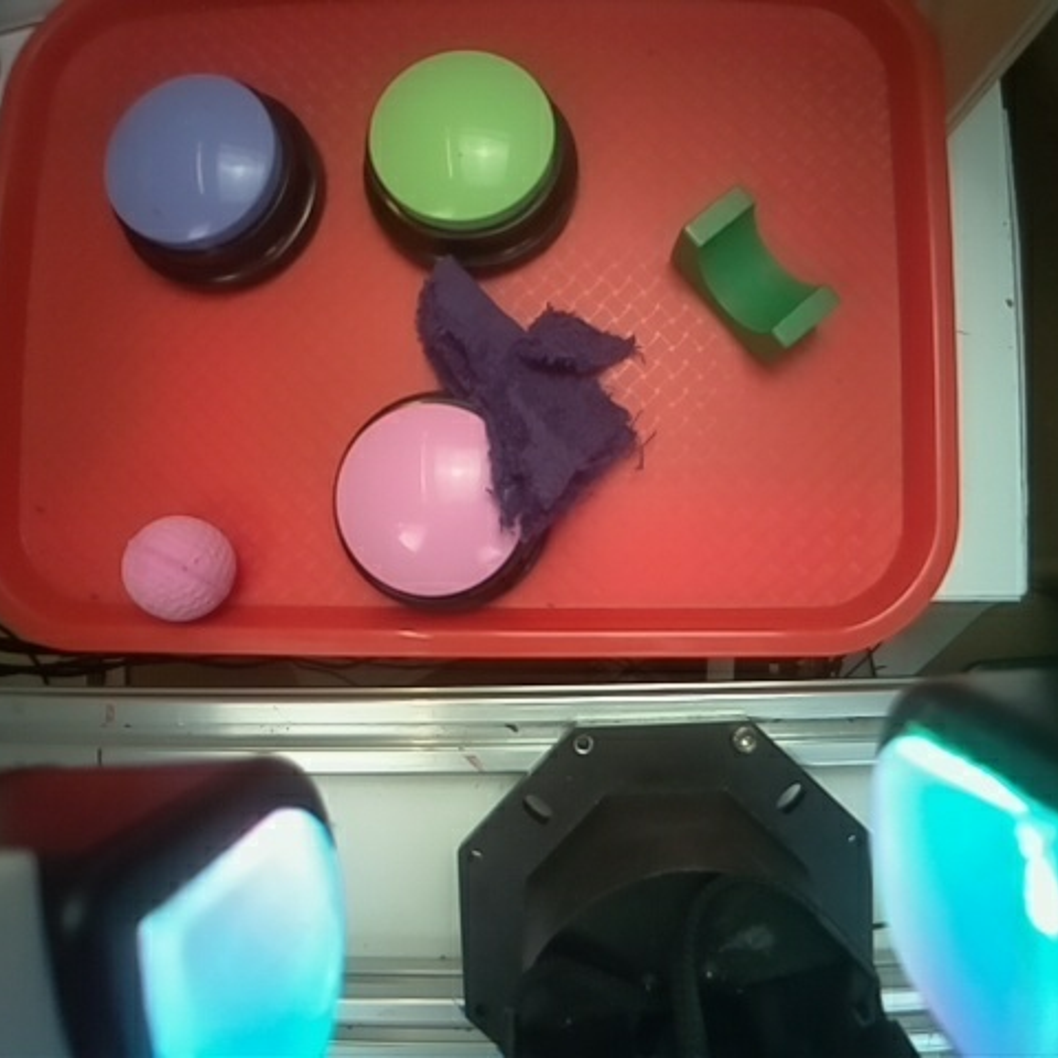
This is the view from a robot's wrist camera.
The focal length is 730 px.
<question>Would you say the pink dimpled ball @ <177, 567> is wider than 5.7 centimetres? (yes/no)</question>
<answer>No</answer>
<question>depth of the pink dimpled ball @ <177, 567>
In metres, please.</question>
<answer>It's 0.265 metres away.</answer>
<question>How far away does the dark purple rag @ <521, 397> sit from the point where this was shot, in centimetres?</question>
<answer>25.7 centimetres.</answer>
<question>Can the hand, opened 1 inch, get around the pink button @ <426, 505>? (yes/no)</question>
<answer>No</answer>
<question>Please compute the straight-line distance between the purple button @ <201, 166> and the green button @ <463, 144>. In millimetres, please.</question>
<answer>I get 99 millimetres.</answer>
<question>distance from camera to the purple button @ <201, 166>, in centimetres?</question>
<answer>I'd estimate 26.0 centimetres.</answer>
